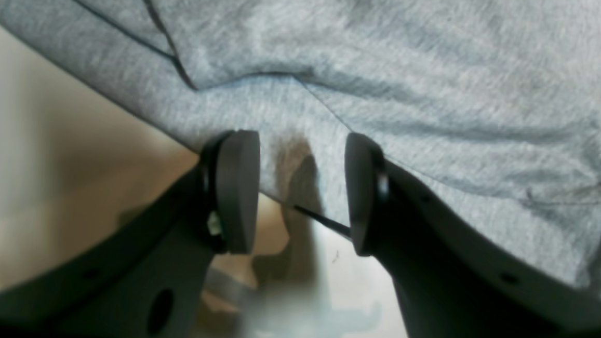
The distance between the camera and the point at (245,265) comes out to 148 mm.
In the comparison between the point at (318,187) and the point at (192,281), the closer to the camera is the point at (192,281).
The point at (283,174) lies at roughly 147 mm from the camera.
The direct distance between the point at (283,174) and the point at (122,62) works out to 96 mm.
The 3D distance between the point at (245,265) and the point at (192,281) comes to 69 mm.
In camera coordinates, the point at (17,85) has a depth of 134 mm.
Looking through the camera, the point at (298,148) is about 148 mm away.
